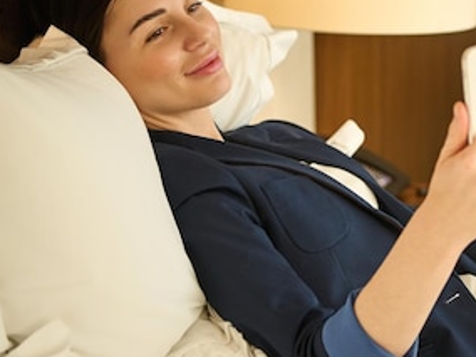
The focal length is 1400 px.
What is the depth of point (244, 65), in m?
2.018
